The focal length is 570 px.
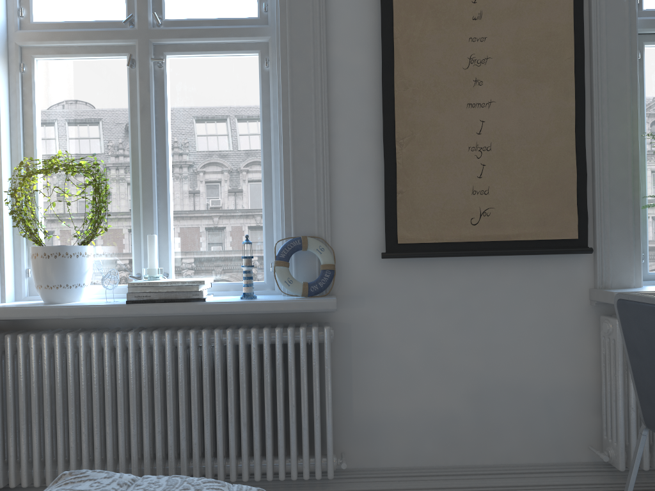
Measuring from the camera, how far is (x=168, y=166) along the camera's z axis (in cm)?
225

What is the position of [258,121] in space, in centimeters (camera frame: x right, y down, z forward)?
(-28, -54, 227)

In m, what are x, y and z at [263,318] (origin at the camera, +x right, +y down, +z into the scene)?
(-0.24, 0.24, 2.15)

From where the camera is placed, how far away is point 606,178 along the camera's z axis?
214 centimetres

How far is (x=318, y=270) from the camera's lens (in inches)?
83.8

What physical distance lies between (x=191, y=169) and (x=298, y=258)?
0.58 meters

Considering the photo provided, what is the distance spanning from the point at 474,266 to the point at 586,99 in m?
0.76

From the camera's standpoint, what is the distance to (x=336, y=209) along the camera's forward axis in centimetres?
215

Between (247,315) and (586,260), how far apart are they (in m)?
1.31

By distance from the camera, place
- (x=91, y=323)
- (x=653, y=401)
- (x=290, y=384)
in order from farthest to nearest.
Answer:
(x=91, y=323)
(x=290, y=384)
(x=653, y=401)

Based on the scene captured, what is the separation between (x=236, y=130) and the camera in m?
2.27

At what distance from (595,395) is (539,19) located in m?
1.43

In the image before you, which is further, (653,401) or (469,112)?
(469,112)

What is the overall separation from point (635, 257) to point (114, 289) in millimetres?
2012

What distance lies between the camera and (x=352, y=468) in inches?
85.0

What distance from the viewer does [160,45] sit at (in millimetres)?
2237

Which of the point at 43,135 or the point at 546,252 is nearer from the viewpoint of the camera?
the point at 546,252

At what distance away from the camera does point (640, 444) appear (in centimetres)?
151

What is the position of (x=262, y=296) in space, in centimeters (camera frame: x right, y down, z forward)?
(-24, 15, 213)

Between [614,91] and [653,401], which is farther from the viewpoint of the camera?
[614,91]

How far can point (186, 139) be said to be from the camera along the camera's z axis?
227cm

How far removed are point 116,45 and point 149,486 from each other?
6.37ft

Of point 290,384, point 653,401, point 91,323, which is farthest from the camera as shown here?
point 91,323
